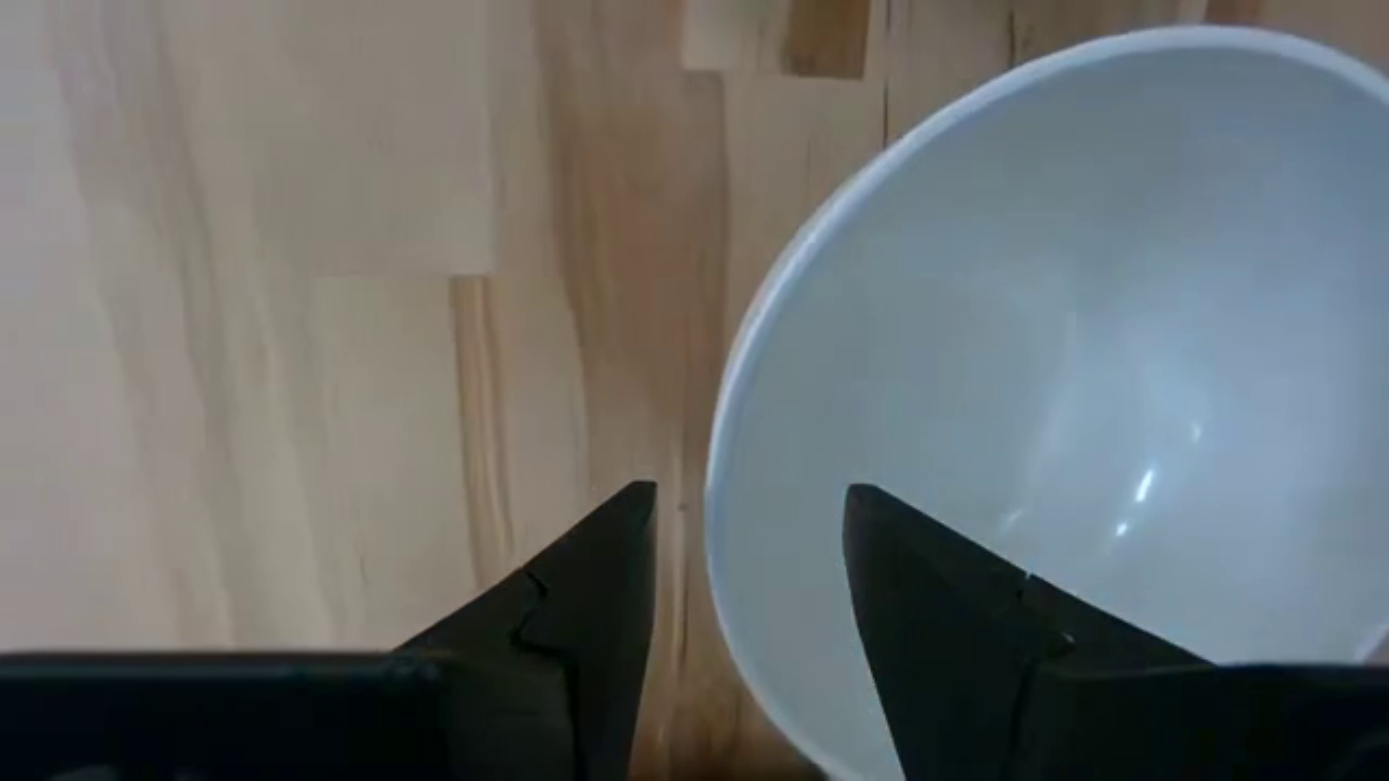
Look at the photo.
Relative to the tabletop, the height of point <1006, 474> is 2.4 cm.
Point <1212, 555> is 5.0 cm above the tabletop.
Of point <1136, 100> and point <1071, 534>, point <1071, 534> is lower.
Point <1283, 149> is 6.2 cm above the tabletop.
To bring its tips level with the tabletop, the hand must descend 8.1 cm.
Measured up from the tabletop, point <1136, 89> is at 6.3 cm.
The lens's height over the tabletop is 17.8 cm.
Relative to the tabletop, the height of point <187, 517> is 0.0 cm.
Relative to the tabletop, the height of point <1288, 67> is 7.3 cm.
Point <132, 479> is 0.0 cm above the tabletop.
